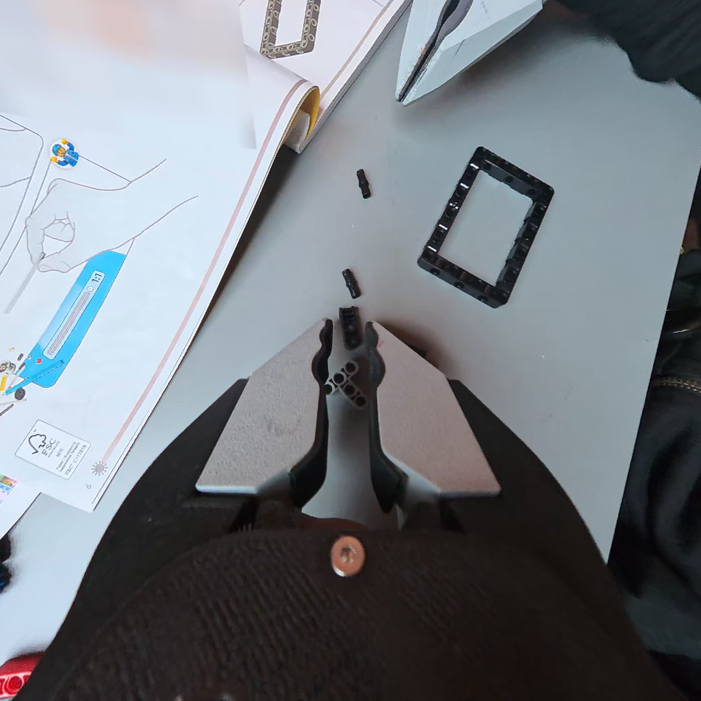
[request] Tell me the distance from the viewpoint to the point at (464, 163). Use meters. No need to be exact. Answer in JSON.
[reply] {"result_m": 0.19}
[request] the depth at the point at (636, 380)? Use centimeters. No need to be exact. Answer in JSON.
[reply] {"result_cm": 18}
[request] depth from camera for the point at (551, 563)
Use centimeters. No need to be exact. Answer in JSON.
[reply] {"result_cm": 5}
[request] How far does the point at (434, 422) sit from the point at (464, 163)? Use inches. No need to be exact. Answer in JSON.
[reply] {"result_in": 7}
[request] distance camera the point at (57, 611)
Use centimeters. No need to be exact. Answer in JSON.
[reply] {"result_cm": 12}
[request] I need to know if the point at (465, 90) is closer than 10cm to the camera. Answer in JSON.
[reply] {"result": false}
